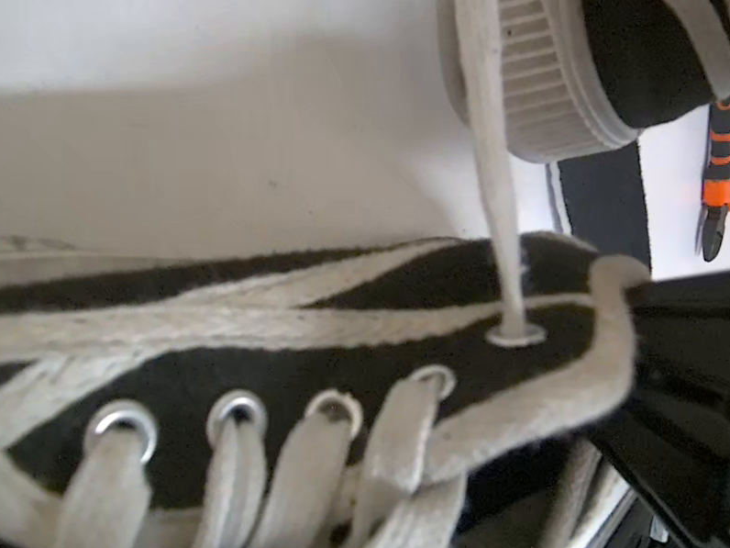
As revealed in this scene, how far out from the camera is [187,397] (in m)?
0.09

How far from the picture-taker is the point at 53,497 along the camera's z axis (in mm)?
79

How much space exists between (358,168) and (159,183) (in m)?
0.06

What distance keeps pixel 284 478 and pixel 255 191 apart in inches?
2.90

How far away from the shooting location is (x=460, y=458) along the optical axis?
8.6 centimetres

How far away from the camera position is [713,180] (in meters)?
0.45

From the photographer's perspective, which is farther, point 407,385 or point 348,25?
point 348,25

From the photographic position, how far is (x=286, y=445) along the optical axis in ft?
0.29

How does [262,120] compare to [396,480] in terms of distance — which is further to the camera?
[262,120]

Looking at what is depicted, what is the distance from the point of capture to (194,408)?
0.290 ft

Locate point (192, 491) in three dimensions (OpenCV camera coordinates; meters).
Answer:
(-0.025, 0.029, 0.086)

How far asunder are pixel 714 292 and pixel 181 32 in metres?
0.12

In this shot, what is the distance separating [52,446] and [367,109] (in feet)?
0.39

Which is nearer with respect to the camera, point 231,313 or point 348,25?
point 231,313

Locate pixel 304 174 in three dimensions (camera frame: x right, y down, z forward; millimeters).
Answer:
(-15, -23, 155)

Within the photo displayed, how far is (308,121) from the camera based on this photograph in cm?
15.5

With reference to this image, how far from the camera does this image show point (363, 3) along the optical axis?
167mm

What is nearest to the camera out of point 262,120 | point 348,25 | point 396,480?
point 396,480

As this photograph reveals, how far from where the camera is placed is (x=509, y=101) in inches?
7.52

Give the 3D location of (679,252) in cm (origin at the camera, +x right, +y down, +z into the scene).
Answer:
(21.4, -1.2, 42.5)

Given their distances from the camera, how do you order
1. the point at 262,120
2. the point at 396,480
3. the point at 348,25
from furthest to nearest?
the point at 348,25 → the point at 262,120 → the point at 396,480

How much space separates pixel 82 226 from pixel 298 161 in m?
0.06
